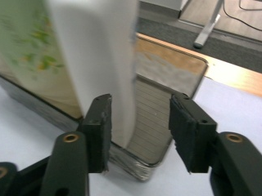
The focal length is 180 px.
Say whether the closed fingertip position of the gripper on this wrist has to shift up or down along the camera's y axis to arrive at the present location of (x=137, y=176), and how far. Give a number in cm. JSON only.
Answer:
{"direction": "down", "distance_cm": 8.2}

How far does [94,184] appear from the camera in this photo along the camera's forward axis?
0.680 ft

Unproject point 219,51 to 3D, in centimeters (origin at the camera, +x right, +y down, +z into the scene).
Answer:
(64.9, -34.2, 132.7)

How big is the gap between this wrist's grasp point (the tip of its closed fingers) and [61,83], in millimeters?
104

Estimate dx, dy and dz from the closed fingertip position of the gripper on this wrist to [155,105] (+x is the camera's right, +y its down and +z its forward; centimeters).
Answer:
(3.3, 0.5, 16.1)

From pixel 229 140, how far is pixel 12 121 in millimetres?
283

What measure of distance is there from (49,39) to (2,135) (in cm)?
18.2

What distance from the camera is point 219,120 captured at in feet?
0.85

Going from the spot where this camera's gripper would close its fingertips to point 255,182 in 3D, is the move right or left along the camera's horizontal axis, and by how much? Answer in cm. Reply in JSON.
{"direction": "right", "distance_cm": 2.9}

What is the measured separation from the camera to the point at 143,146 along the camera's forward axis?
0.24m

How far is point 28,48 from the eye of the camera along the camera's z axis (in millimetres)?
145

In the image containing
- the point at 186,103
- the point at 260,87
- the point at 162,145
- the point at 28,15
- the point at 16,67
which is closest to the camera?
the point at 186,103

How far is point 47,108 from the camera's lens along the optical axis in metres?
0.19

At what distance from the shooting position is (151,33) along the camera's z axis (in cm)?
147.3

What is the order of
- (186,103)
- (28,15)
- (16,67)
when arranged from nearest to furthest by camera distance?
1. (186,103)
2. (28,15)
3. (16,67)

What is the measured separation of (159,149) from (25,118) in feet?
0.65

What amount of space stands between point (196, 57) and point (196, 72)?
0.02m

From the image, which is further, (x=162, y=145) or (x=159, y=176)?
(x=162, y=145)

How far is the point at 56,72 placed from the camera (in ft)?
0.56

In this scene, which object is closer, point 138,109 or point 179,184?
point 179,184

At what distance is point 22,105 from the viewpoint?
0.893 feet

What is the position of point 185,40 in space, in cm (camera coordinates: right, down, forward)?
(42.6, -45.4, 140.6)

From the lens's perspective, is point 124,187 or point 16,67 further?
point 124,187

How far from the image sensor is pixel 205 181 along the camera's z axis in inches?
8.32

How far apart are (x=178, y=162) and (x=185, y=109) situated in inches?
6.32

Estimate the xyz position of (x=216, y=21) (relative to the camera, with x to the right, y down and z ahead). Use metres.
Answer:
(0.719, -0.645, 1.510)
